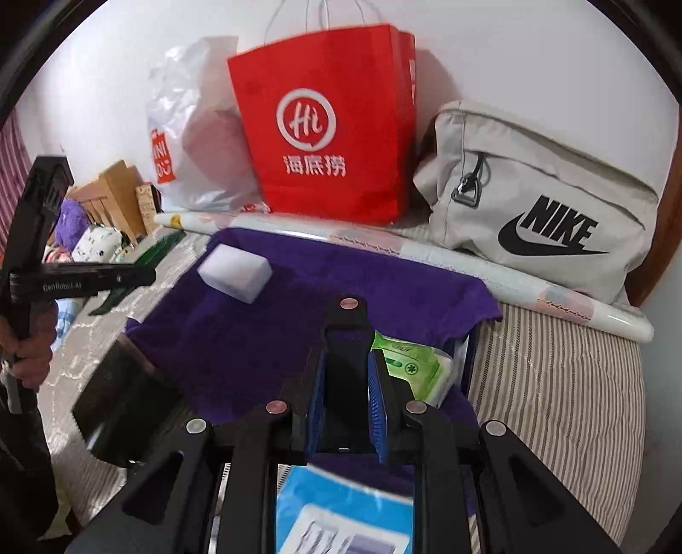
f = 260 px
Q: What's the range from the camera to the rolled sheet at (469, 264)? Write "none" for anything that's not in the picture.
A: Approximately 252 mm.
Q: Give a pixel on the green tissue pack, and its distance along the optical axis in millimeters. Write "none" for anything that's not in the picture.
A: (411, 371), 178 mm
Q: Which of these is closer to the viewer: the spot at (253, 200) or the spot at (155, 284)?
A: The spot at (155, 284).
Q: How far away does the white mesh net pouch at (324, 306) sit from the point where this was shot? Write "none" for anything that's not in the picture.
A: none
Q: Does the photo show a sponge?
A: Yes.
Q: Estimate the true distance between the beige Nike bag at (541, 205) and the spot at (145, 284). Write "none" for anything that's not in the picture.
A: Approximately 387 mm.
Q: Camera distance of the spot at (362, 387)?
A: Approximately 109 mm.
